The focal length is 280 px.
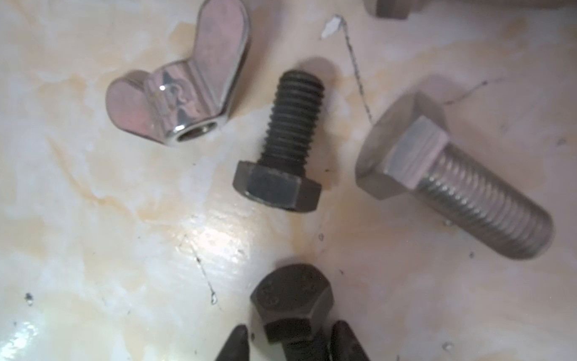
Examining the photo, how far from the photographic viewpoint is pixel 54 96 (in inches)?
3.85

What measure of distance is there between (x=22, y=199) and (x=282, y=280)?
10.0cm

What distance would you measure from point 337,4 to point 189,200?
2.89 inches

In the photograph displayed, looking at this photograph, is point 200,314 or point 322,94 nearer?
point 322,94

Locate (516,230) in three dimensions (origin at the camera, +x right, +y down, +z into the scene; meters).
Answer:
(0.058, 0.012, 0.071)

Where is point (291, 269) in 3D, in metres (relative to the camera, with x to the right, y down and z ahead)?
(0.001, 0.028, 0.094)

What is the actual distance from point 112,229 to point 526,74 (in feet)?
0.456

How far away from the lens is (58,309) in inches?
4.36

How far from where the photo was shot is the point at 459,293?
90 millimetres

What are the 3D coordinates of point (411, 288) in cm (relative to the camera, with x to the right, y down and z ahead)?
(4.0, 3.3, 9.1)

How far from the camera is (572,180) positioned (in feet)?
0.264

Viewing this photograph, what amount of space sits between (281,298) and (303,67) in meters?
0.066

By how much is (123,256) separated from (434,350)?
0.368ft

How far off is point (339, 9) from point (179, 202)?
76 mm

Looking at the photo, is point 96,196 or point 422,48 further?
point 96,196

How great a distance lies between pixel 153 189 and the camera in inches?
3.86

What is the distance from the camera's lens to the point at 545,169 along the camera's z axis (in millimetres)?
81

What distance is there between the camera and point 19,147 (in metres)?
0.102

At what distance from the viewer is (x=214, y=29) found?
0.239ft

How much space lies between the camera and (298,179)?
7.1cm
